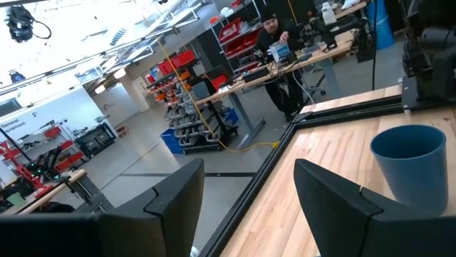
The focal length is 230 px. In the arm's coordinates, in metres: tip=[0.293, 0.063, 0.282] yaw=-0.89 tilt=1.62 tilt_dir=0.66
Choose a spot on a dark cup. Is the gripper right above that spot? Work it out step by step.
Dark cup: at (407, 147)
Where the gripper would land: below the image
Error right in the image ≈ 0.214 m
Error up in the image ≈ 0.240 m
Image right, in the arm's axes = (cos(yaw), sin(yaw)) = (cos(-0.89), sin(-0.89)) = (0.629, -0.777)
Image up, in the arm's axes = (-sin(yaw), cos(yaw)) = (0.777, 0.629)
Move = error right * image right + error up * image up = 0.214 * (0.629, -0.777) + 0.240 * (0.777, 0.629) = (0.321, -0.015) m
Target = tip + move = (0.293, 0.063) + (0.321, -0.015) = (0.614, 0.048) m
Length of the move = sqrt(0.321^2 + (-0.015)^2) = 0.321 m
Lined up (within 0.02 m)? 0.321 >= 0.02, so no
